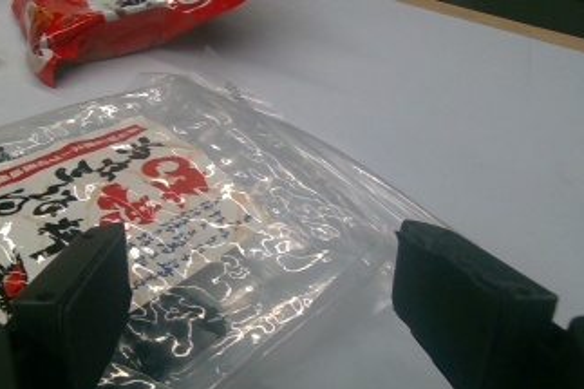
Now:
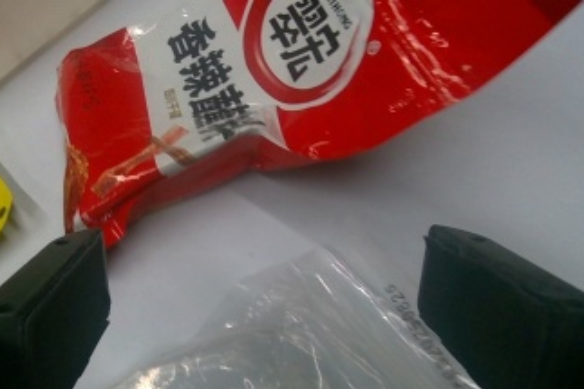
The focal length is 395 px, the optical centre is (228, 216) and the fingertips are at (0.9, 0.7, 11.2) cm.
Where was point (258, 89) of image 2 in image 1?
out of view
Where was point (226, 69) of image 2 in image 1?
out of view
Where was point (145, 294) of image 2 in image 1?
[86, 95]
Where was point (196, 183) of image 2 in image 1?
[124, 41]
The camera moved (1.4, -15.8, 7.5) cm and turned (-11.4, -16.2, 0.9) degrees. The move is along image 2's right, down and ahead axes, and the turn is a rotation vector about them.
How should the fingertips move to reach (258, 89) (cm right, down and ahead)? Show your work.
In image 1: out of view, so can't triangulate
Estimated depth ≈ 17.6 cm
Right of the camera = (x − centre x) × depth ÷ focal length = (258 − 228) × 17.6 ÷ 395 = 1.3 cm
Down from the camera = (y − centre y) × depth ÷ focal length = (89 − 216) × 17.6 ÷ 395 = -5.7 cm
Offset = (right, down, depth) − fingertips = (1.3, -5.7, 17.6) − (0.9, 0.7, 11.2) = (0.4, -6.4, 6.4) cm
Between the fingers? no
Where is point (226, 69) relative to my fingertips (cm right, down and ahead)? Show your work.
In image 1: out of view, so can't triangulate
Estimated depth ≈ 18.8 cm
Right of the camera = (x − centre x) × depth ÷ focal length = (226 − 228) × 18.8 ÷ 395 = -0.1 cm
Down from the camera = (y − centre y) × depth ÷ focal length = (69 − 216) × 18.8 ÷ 395 = -7.0 cm
Offset = (right, down, depth) − fingertips = (-0.1, -7.0, 18.8) − (0.9, 0.7, 11.2) = (-1.0, -7.7, 7.6) cm
Between the fingers? no
